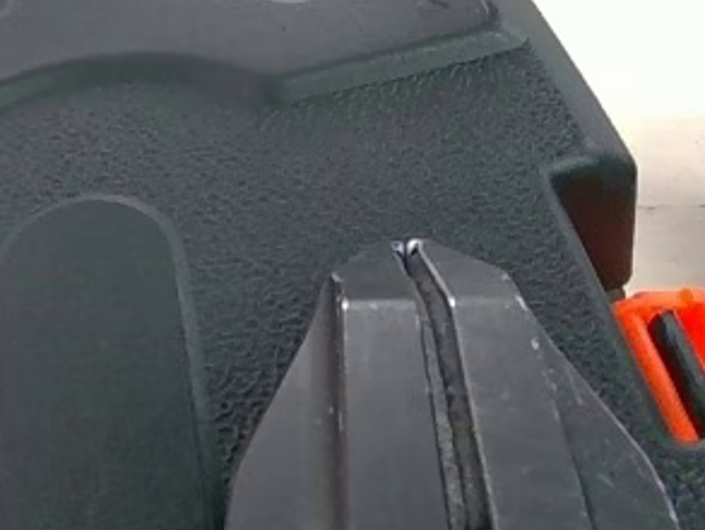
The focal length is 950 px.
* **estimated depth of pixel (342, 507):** 6.1cm
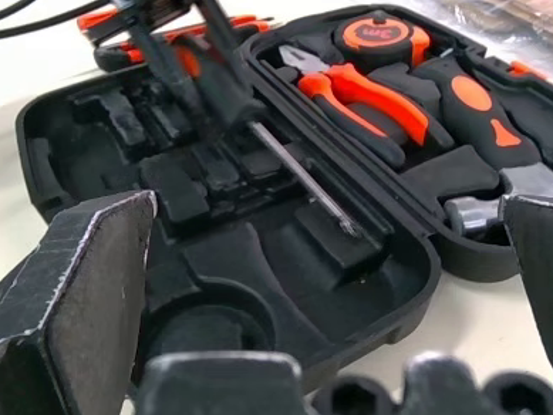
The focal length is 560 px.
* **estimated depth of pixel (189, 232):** 27.3cm
